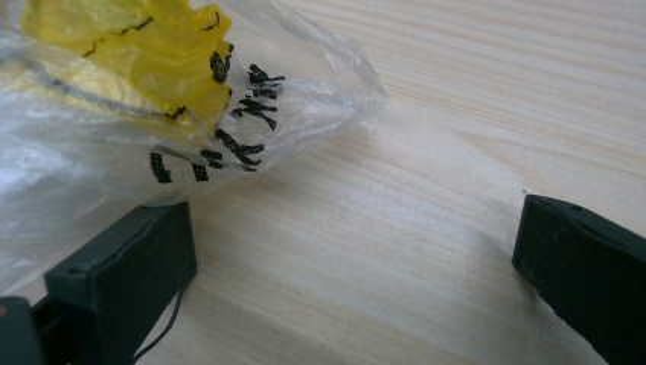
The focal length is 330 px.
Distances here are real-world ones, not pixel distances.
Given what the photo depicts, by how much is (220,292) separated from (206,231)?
0.064 ft

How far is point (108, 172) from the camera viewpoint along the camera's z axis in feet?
0.198

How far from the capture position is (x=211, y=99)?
0.233ft

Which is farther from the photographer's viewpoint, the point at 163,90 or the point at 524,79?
the point at 524,79

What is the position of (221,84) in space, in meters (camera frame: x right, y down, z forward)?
(-0.022, -0.021, 0.072)

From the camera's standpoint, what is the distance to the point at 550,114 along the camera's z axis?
0.123 m

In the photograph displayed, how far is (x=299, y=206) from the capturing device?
106 millimetres

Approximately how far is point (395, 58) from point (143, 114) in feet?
0.346

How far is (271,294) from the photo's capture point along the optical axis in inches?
3.71

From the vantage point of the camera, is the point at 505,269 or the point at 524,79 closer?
the point at 505,269

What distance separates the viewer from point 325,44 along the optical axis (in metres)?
0.136

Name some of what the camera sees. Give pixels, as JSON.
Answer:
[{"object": "crumpled clear plastic bag", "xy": [137, 114]}]

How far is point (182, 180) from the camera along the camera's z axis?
67 mm

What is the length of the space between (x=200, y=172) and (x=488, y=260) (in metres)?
0.084

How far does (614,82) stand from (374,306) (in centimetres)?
13.1

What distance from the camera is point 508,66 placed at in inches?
5.27

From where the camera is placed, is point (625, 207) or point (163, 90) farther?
point (625, 207)

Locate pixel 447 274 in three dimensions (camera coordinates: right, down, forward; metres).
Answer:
(0.036, 0.027, 0.096)
